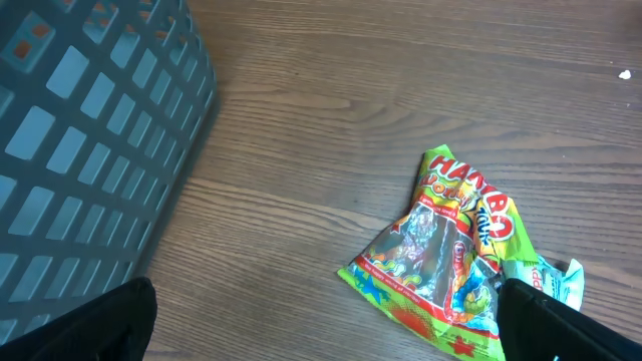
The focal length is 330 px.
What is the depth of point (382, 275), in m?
0.275
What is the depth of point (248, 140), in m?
0.359
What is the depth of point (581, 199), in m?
0.306
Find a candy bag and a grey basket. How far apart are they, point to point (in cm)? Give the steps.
Candy bag: at (424, 272), depth ≈ 26.7 cm
Grey basket: at (110, 105), depth ≈ 20.5 cm
Offset across the image ≈ 25.0 cm
Depth offset = 26.7 - 20.5 = 6.2 cm
Straight-line distance = sqrt(offset across the image^2 + depth offset^2) = sqrt(25.0^2 + 6.2^2) = 25.8 cm
